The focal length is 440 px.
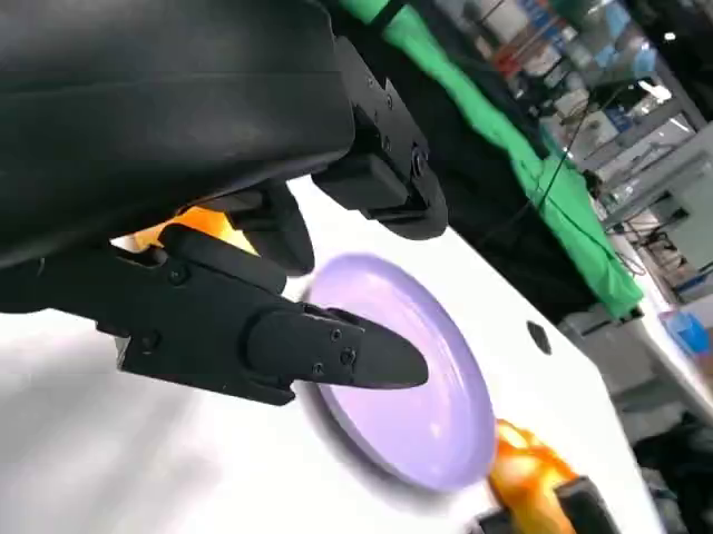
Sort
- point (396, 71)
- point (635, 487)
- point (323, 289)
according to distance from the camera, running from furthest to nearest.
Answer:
point (396, 71) → point (635, 487) → point (323, 289)

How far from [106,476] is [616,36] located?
4.237 ft

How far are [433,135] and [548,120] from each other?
86.9 cm

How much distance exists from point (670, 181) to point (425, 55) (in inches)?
39.02

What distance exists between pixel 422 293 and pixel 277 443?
214mm

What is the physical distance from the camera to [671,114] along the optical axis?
5277 mm

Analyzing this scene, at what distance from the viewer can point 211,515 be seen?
0.654ft

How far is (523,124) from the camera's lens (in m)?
1.10

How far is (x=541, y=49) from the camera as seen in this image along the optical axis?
20.059 ft

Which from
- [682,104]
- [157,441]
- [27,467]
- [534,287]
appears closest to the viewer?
[27,467]

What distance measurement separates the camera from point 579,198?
114.2cm

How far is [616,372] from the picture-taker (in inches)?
42.38

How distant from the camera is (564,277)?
917mm

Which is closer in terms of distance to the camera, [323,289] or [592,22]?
[323,289]

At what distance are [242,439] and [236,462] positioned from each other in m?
0.01

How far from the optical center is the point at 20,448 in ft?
0.55

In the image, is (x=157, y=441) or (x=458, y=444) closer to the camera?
(x=157, y=441)

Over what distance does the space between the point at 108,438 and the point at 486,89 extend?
1022 millimetres

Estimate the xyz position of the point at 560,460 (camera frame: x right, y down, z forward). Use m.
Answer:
(0.177, 0.172, 0.388)

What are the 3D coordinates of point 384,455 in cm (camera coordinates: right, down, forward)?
(1.4, 12.0, 28.0)

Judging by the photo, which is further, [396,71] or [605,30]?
[605,30]

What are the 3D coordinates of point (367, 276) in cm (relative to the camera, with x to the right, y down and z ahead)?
(0.4, 0.7, 38.3)

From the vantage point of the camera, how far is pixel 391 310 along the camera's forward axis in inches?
15.40
